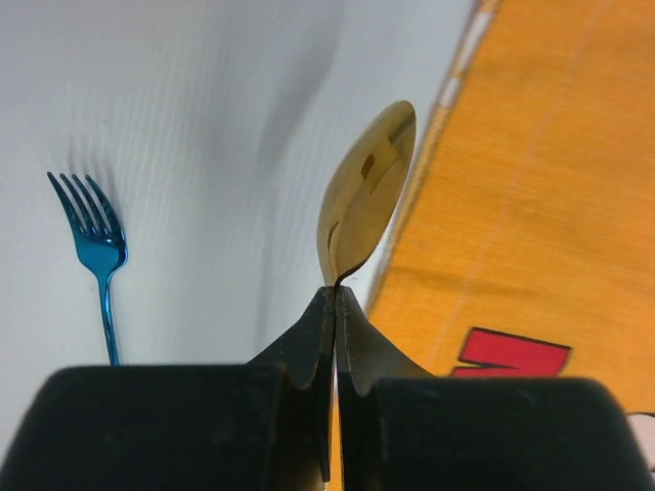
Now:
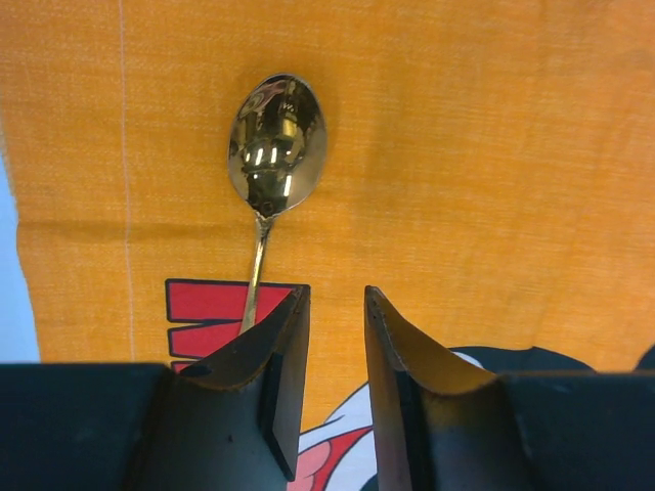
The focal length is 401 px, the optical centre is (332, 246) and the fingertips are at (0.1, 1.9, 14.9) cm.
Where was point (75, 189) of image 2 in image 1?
[441, 246]
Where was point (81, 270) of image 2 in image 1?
[414, 310]
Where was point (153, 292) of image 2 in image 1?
[457, 335]
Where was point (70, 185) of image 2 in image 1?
[440, 243]
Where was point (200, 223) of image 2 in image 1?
[516, 286]
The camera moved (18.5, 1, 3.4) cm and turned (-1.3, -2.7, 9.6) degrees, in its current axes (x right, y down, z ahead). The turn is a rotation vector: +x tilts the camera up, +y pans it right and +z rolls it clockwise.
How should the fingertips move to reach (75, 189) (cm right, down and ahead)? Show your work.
Same point in image 1: (441, 246)
Lens distortion: small
Corrected for the turn = (441, 246) rotated by (1.3, 2.7, -9.6) degrees = (459, 217)
Shift in x = 459 - 75 = 384 px
Pixels from centre = 459 - 332 = 127 px
Depth = (focal length · move right - pixels from centre · move ahead) / shift = (401 · 18.5 - 127 · 3.4) / 384 = (7418.5 - 431.8) / 384 = 6986.7 / 384 = 18.2 cm
Right of the camera = (x - centre x) · depth / focal length = (75 - 332) · 18.2 / 401 = -11.7 cm
Down from the camera = (y - centre y) · depth / focal length = (189 - 246) · 18.2 / 401 = -2.6 cm
Offset = (right, down, depth) - fingertips = (-11.7, -2.6, 18.2) - (0.1, 1.9, 14.9) = (-11.8, -4.5, 3.3) cm
If I closed now, would that point be between the fingertips? no
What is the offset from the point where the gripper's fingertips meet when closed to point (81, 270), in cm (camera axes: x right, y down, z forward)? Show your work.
Same point in image 1: (414, 310)
Lens distortion: small
Corrected for the turn = (414, 310) rotated by (1.3, 2.7, -9.6) degrees = (442, 285)
Shift in x = 442 - 81 = 361 px
Pixels from centre = 442 - 332 = 110 px
Depth = (focal length · move right - pixels from centre · move ahead) / shift = (401 · 18.5 - 110 · 3.4) / 361 = (7418.5 - 374) / 361 = 7044.5 / 361 = 19.5 cm
Right of the camera ≈ -12.4 cm
Down from the camera ≈ 1.2 cm
Offset = (right, down, depth) - fingertips = (-12.4, 1.2, 19.5) - (0.1, 1.9, 14.9) = (-12.5, -0.7, 4.6) cm
If I closed now, would that point be between the fingertips? no
